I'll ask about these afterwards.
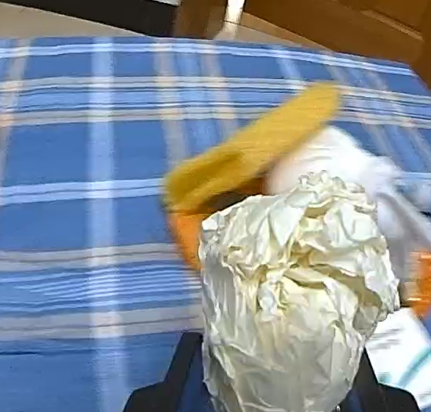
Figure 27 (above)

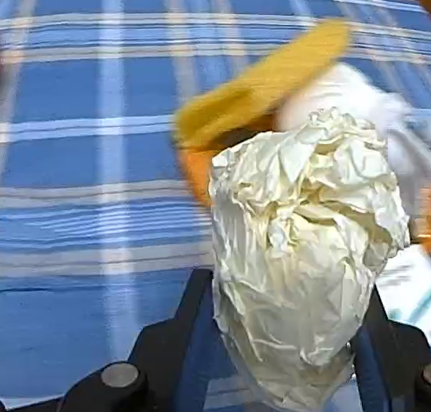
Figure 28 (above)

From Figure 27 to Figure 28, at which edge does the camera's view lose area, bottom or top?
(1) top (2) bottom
1
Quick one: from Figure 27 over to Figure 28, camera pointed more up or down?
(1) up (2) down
2
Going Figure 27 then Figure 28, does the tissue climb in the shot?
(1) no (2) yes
2
